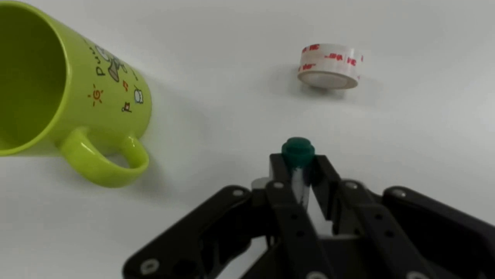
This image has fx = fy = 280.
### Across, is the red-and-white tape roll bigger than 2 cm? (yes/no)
yes

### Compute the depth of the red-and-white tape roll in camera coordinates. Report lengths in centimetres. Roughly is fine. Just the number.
18

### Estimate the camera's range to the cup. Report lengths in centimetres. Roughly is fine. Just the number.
15

